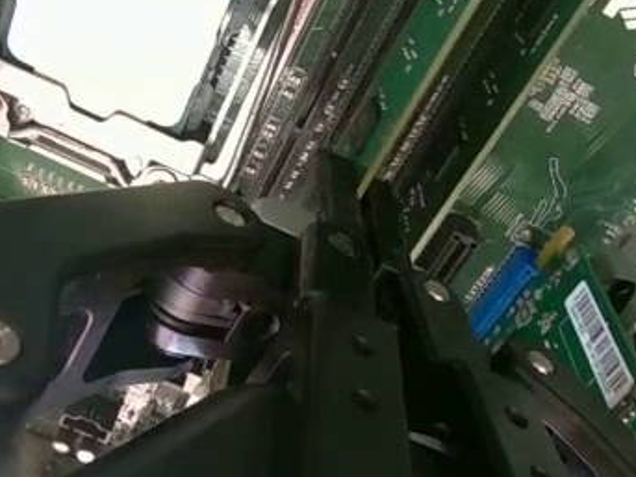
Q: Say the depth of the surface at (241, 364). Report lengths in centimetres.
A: 11.5cm
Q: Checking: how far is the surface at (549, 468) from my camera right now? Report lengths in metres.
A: 0.090m
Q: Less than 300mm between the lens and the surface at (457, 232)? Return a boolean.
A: True
